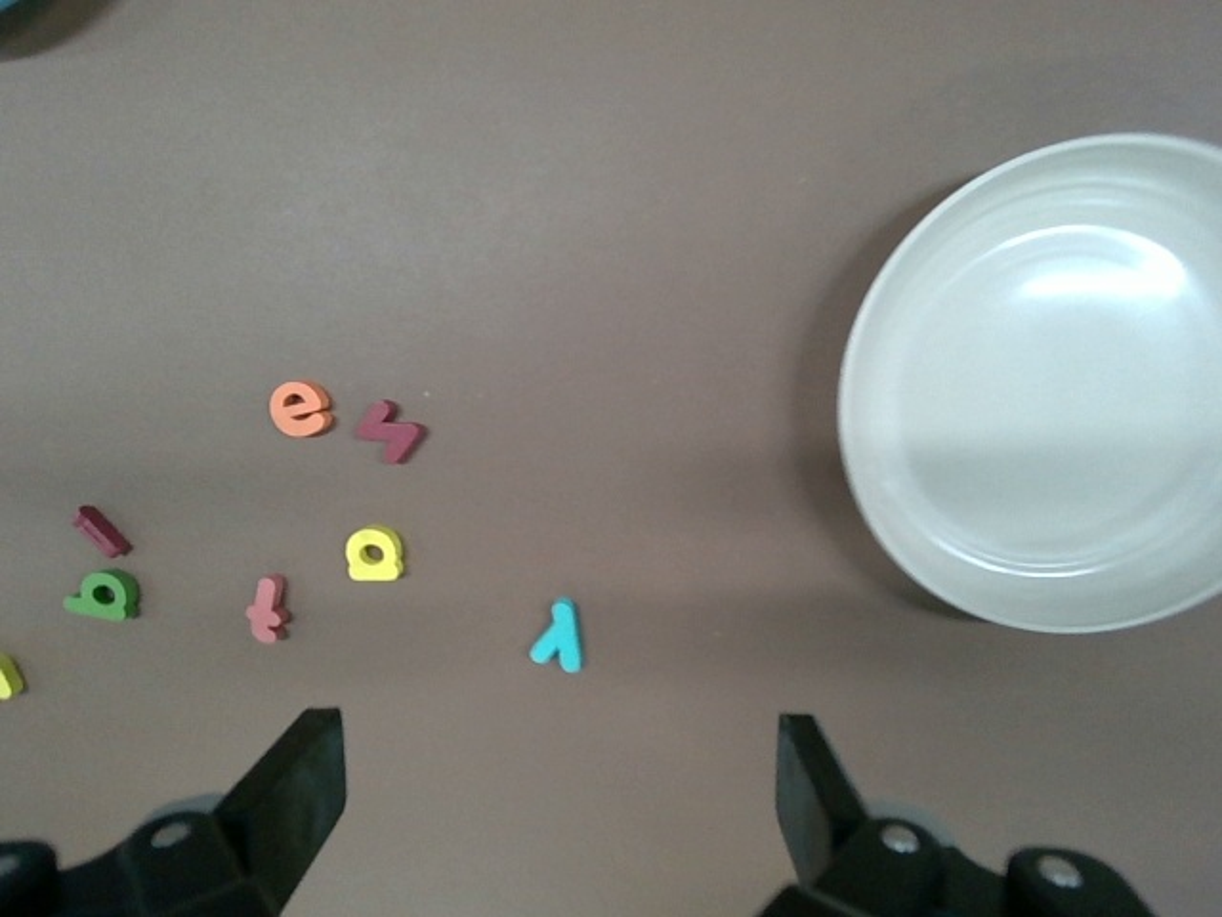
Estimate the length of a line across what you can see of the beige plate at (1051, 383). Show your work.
Real span ≈ 19.3 cm
Edges: (1029, 153), (1029, 629)
Apparent span = 629 - 153 = 476 px
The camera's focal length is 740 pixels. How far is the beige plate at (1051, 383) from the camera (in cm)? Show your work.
Distance from the camera = focal length × real span / apparent span = 740 × 19.3 / 476 = 30.0 cm
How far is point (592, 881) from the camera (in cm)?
37.9
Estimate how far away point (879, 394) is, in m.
0.311
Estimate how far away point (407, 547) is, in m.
0.353
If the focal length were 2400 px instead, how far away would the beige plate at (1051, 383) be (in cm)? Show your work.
Distance from the camera = focal length × real span / apparent span = 2400 × 19.3 / 476 = 97.3 cm
